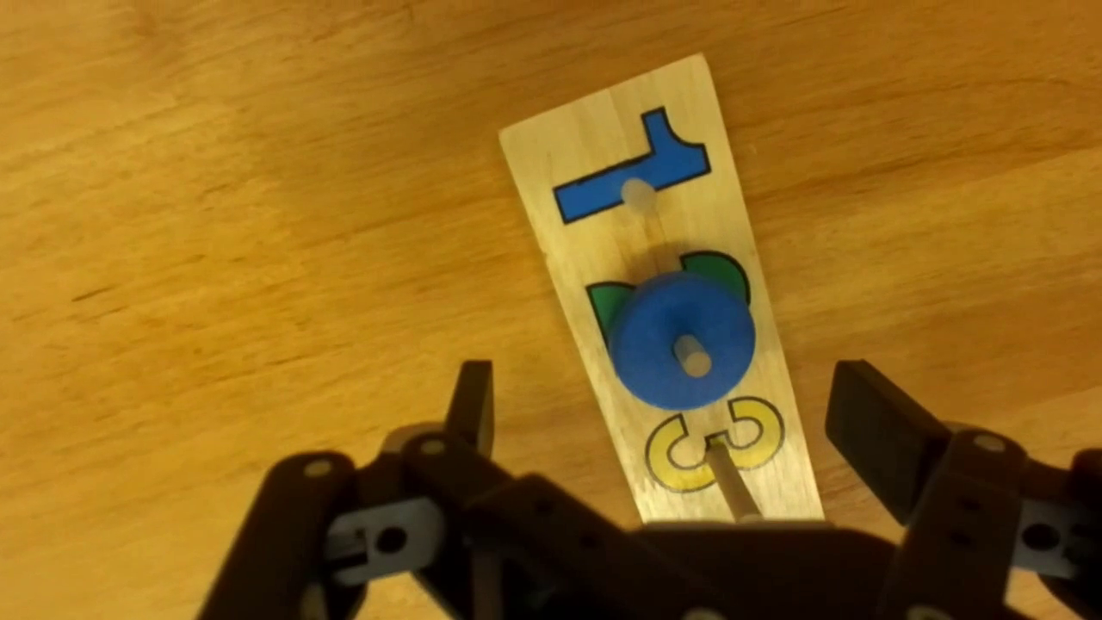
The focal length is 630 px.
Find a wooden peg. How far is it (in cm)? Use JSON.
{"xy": [692, 356], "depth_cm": 15.2}
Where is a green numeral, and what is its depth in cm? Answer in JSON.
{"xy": [719, 274], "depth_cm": 16.7}
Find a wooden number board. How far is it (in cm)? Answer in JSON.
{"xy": [585, 250], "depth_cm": 16.3}
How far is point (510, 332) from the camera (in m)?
0.176
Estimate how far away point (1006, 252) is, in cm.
17.3
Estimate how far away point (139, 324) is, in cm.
17.1
